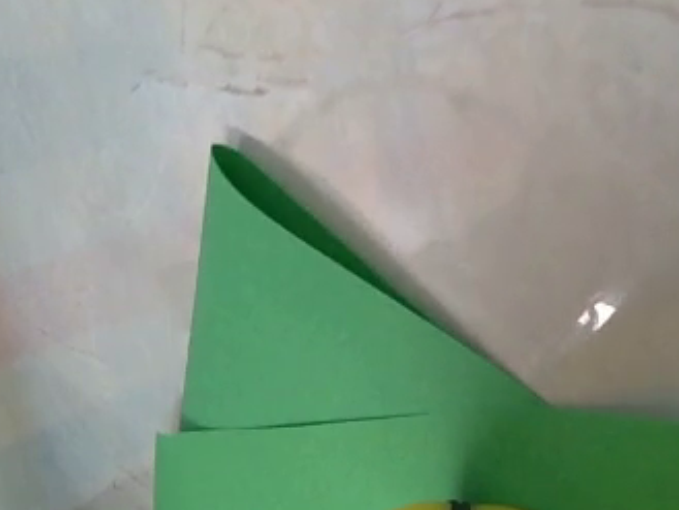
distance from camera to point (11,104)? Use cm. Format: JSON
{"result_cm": 16}
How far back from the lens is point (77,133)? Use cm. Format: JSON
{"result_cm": 14}
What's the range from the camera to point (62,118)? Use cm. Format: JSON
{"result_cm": 14}
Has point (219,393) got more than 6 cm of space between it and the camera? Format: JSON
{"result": true}
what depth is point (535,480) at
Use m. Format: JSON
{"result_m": 0.08}
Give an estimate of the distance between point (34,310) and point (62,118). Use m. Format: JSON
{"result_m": 0.06}
